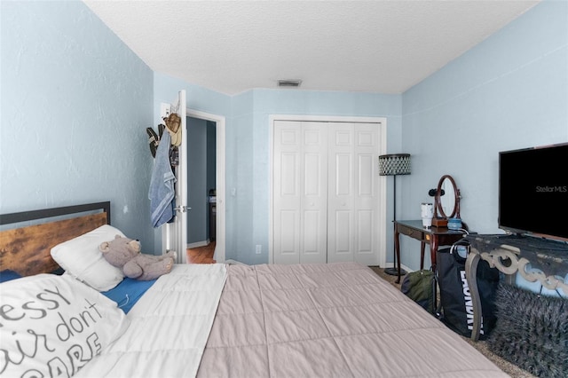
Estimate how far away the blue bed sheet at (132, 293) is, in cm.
147.4
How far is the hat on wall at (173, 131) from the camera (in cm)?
242.4
